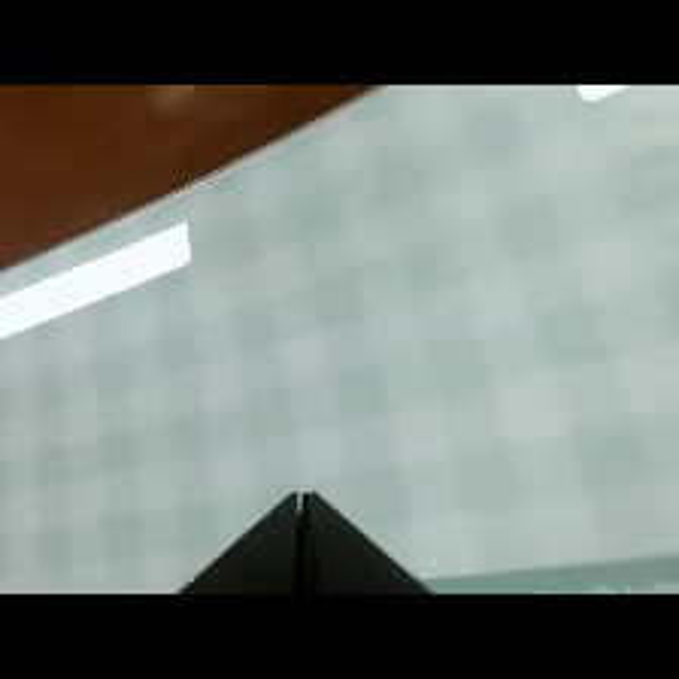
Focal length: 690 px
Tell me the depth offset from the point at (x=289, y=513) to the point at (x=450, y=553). Roughly 292 millimeters.
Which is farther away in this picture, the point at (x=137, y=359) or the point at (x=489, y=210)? The point at (x=137, y=359).
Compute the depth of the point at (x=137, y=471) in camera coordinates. Roughly 599 millimeters.
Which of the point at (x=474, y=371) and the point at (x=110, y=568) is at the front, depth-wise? The point at (x=474, y=371).
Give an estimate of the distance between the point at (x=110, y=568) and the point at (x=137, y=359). Roughly 183 millimeters.
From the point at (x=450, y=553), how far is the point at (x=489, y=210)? Roughly 245 millimeters.
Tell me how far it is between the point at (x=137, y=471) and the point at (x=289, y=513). Roughly 445 millimeters.
